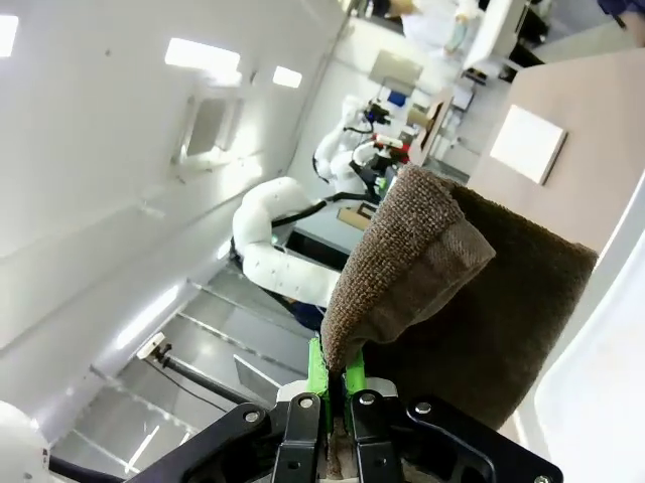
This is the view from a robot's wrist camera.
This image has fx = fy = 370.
Seen from the camera, point x=426, y=316 lies at a depth of 0.12 metres.
From the camera's viewpoint, the farther of point x=178, y=178 and point x=334, y=108 is point x=334, y=108.
In this image, the depth of point x=59, y=49 is roughly 1.22 metres.
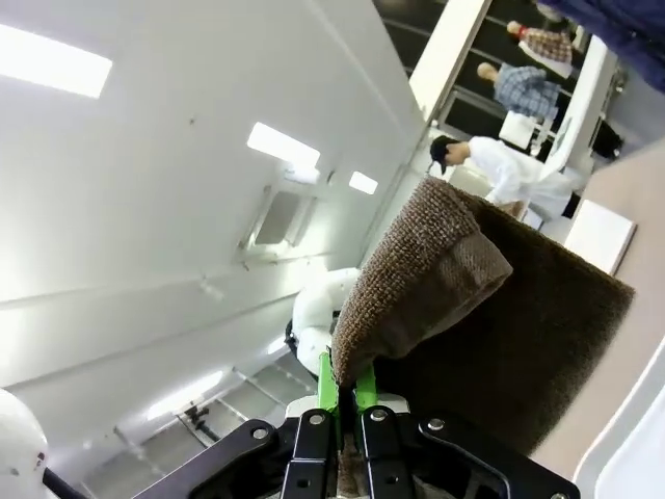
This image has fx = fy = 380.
Seen from the camera, point x=469, y=55 lies at a depth of 4.59 metres.
From the camera's viewpoint, the farther of point x=416, y=116 and point x=636, y=107 is point x=416, y=116.
In this image, the depth of point x=469, y=85 is roughly 4.82 metres.
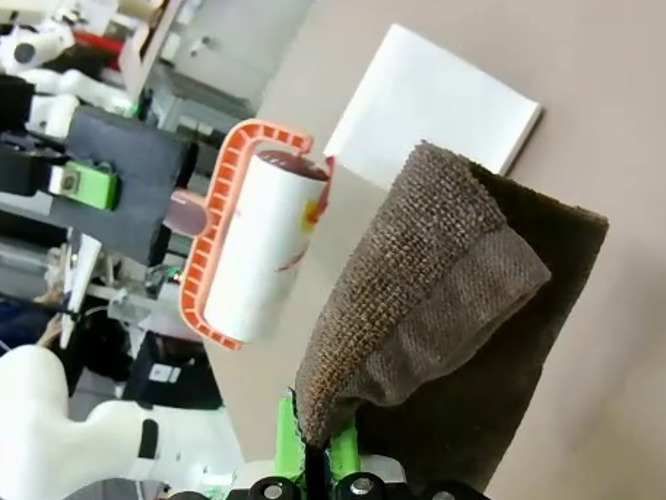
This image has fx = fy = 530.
Seen from the camera, point x=364, y=334 lies at a depth of 0.12 metres.
From the camera's viewpoint, the farther of point x=427, y=133 and point x=301, y=404 is point x=427, y=133.
In this image, the depth of point x=570, y=277 is roughly 0.14 metres.
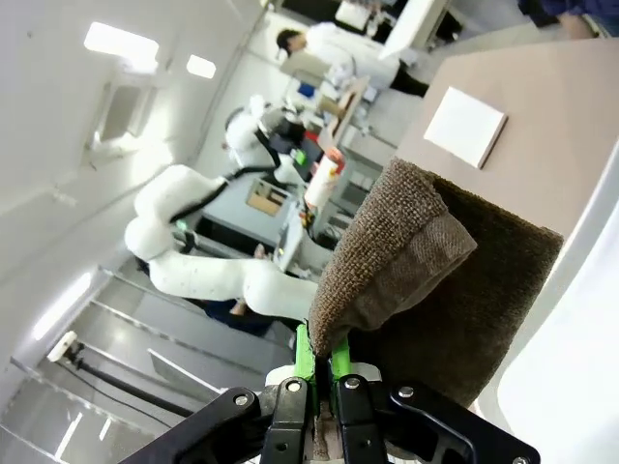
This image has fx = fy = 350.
Seen from the camera, point x=110, y=287 lies at a depth of 3.53 metres.
From the camera's viewpoint, the farther of point x=198, y=279 and point x=255, y=202 is point x=255, y=202.
In this image, the depth of point x=452, y=91 is roughly 0.55 metres.
